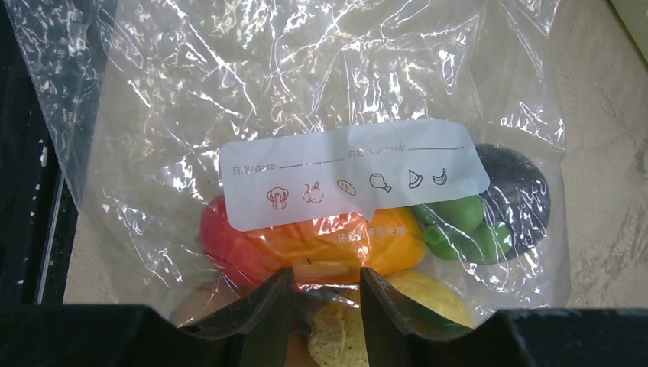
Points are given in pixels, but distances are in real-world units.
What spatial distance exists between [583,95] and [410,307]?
0.732 feet

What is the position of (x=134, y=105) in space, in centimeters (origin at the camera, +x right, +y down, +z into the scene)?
(-10.0, -4.2, 17.0)

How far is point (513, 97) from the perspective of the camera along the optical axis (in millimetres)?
212

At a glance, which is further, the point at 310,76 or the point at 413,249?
the point at 310,76

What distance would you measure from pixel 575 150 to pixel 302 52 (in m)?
0.198

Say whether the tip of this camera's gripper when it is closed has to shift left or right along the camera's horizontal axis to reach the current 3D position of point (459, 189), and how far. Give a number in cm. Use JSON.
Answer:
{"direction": "right", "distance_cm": 6.0}

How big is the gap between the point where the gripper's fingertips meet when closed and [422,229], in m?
0.048

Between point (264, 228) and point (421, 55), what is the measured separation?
5.39 inches

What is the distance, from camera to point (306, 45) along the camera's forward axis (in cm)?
18.1

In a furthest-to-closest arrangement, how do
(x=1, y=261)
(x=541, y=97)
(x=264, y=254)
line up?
(x=541, y=97) → (x=1, y=261) → (x=264, y=254)

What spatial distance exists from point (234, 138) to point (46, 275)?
0.402ft

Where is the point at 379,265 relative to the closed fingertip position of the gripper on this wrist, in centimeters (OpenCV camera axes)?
(2.5, -0.1, 0.5)

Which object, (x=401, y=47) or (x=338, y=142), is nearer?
(x=338, y=142)

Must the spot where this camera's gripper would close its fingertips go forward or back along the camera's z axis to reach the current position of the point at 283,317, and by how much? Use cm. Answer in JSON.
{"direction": "back", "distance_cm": 3.3}

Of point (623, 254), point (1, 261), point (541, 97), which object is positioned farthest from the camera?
point (623, 254)

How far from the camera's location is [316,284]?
0.508ft

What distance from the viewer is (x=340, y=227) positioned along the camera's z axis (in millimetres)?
145

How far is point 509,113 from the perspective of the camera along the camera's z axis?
21.4 cm

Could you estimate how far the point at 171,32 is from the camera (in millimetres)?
167

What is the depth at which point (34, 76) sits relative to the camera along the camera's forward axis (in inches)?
6.13

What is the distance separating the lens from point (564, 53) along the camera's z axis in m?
0.215

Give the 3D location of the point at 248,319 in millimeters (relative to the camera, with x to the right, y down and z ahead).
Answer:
(-20, 32, 80)

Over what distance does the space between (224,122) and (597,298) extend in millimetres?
304

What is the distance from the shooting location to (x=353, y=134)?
0.476ft

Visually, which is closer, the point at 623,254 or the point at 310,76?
the point at 310,76

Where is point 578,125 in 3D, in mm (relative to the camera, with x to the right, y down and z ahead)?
(171, -43, 226)

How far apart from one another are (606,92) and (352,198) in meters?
0.210
